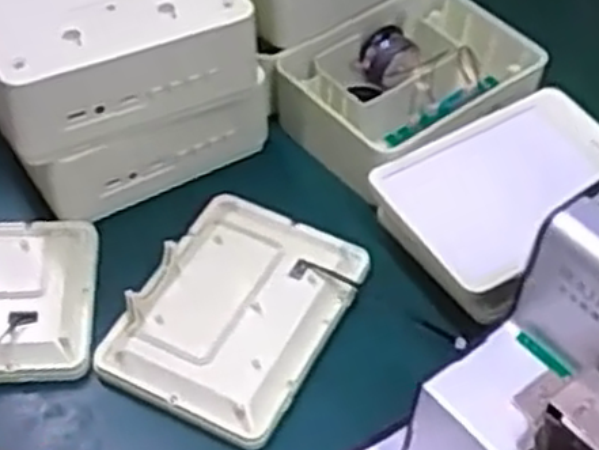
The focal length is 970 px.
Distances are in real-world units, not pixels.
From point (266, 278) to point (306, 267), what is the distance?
0.02 meters

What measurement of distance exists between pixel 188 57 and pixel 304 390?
0.18 metres

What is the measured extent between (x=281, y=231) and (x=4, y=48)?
176 millimetres

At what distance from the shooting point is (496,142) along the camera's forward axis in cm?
56.1

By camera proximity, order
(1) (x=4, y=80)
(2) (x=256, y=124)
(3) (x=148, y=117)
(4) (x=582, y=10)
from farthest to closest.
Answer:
(4) (x=582, y=10), (2) (x=256, y=124), (3) (x=148, y=117), (1) (x=4, y=80)

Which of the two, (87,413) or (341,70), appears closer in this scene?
(87,413)

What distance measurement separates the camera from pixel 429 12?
636 millimetres

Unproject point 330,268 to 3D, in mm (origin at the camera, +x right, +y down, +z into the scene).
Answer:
(17, 24, 526)

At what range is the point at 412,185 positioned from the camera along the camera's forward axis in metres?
0.55

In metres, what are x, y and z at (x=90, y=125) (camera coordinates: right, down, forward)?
(-0.110, -0.052, 0.507)

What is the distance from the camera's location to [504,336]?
421 mm

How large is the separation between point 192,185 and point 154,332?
12.1cm

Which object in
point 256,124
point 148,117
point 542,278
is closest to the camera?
point 542,278

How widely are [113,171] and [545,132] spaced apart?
250 millimetres

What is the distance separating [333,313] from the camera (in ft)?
1.68

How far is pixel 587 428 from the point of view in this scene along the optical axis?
1.221 ft

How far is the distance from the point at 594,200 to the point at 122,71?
0.24 m

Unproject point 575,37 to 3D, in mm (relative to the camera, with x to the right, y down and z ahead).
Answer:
(220, -150, 780)

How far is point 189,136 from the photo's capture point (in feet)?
1.81

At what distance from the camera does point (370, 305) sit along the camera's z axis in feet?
1.76

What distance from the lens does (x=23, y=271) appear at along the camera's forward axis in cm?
51.6
